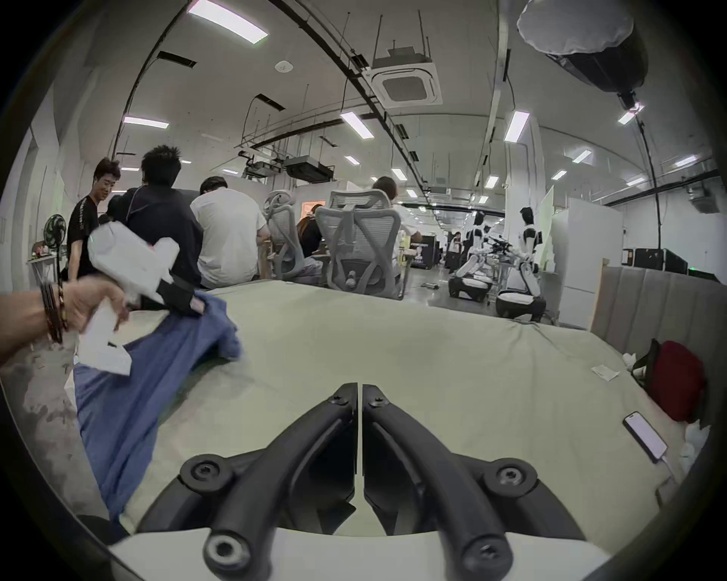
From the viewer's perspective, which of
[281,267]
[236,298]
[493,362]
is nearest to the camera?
[493,362]

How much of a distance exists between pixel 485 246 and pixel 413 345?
136.68 inches

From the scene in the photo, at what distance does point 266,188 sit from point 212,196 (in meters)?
7.222

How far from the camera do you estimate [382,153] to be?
249.96 inches

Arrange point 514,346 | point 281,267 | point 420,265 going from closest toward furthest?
point 514,346
point 281,267
point 420,265

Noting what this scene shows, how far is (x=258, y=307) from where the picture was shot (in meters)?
0.785

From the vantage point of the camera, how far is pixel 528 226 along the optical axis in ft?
7.431

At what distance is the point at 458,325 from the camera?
750 millimetres

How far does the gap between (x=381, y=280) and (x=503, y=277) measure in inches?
121.49

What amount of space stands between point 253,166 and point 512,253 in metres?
7.632

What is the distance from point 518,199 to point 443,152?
2998 millimetres

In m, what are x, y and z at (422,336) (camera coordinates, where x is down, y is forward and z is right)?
(0.142, 0.642, 0.183)

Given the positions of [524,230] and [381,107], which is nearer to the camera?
[524,230]

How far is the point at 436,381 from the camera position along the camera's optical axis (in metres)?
0.407

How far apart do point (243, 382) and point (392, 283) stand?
1.108 metres

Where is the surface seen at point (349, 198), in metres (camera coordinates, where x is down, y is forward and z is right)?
(-0.496, 1.089, -0.075)

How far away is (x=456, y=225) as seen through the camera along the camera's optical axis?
6823 millimetres

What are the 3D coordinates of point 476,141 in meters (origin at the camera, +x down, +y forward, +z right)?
(-4.478, 4.880, 3.388)

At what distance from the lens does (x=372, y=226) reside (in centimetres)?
112.1

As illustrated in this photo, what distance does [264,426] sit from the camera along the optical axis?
0.252 metres

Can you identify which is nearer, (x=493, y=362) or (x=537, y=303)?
(x=493, y=362)

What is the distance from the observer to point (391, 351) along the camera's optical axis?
0.532 m

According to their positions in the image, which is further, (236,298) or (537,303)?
(537,303)
